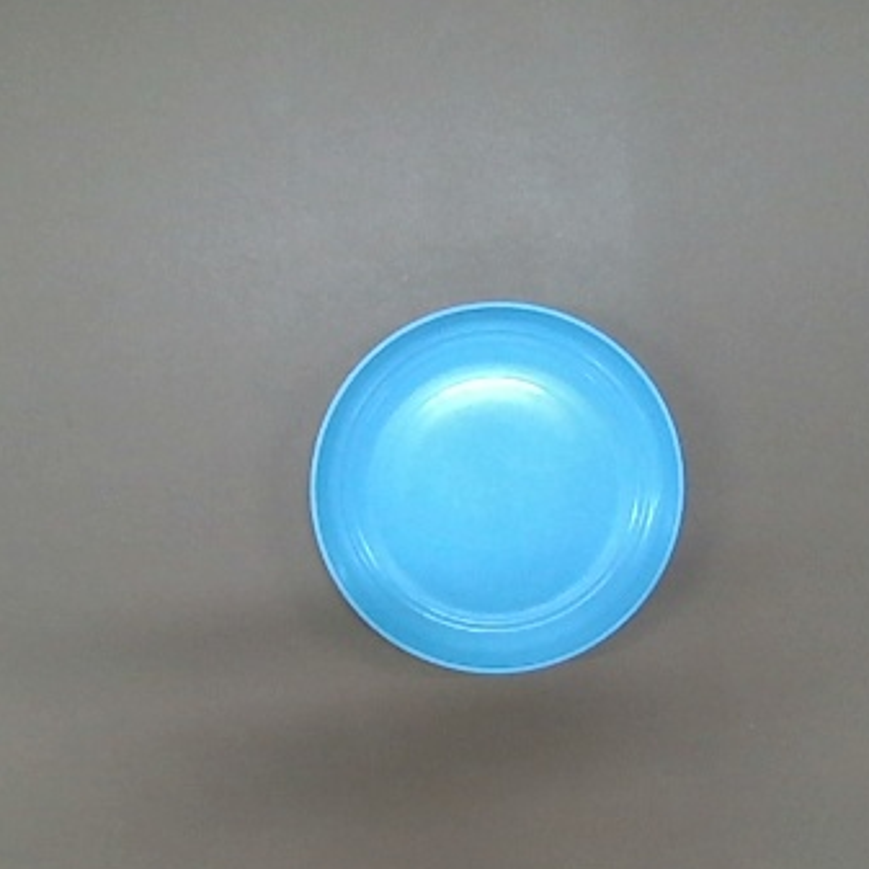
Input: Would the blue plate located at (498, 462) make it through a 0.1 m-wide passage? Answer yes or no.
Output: no
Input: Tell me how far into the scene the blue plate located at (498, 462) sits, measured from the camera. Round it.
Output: 54 cm
